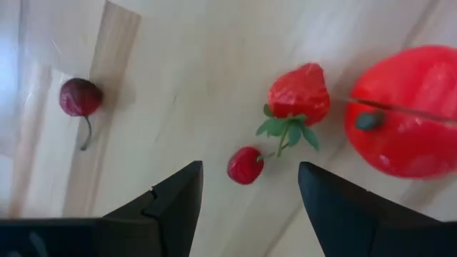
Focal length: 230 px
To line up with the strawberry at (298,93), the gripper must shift right.
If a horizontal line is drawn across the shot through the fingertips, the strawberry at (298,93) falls above it.
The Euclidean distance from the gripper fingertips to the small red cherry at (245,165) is 3.3 cm.
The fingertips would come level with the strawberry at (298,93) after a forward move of 1.5 cm.
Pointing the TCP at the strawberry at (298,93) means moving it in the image up.
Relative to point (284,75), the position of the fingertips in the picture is lower.
